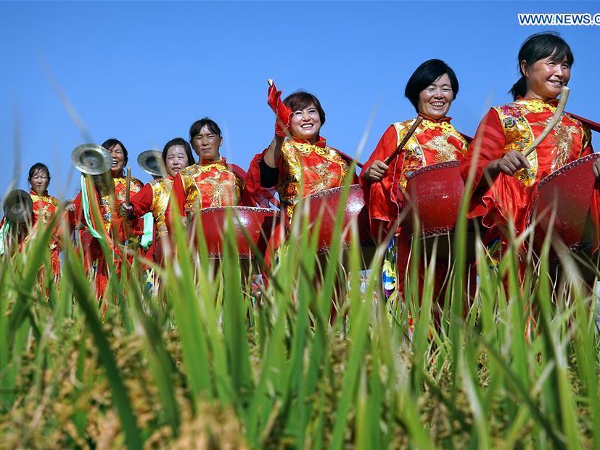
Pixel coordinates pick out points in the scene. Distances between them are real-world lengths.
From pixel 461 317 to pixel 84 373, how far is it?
519 mm

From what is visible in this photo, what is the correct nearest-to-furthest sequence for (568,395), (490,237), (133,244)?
(568,395) → (490,237) → (133,244)

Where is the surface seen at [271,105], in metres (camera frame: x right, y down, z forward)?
(-0.13, -0.56, 4.12)

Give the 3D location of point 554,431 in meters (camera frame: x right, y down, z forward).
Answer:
(0.25, 0.20, 0.85)

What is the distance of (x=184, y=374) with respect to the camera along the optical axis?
1127 mm

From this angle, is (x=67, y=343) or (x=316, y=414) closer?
(x=316, y=414)

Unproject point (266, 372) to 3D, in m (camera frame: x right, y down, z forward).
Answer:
(-0.04, 0.16, 0.94)

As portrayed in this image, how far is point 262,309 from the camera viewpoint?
120cm

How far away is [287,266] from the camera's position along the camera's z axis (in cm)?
113

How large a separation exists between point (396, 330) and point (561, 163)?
6.06 feet

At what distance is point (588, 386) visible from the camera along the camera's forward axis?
109 centimetres

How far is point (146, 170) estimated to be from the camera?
7.55 metres

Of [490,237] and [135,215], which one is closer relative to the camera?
[490,237]

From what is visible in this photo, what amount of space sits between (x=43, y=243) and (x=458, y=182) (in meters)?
2.23

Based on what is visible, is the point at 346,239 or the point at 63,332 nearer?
the point at 63,332

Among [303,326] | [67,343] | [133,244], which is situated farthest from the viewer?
[133,244]

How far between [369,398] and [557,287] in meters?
2.57

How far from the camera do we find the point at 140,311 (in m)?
0.90

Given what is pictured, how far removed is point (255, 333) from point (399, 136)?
2194 mm

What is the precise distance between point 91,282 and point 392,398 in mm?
1057

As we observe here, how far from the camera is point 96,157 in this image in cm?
493

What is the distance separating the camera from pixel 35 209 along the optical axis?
8.41m

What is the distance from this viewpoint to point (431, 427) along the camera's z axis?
4.01 ft
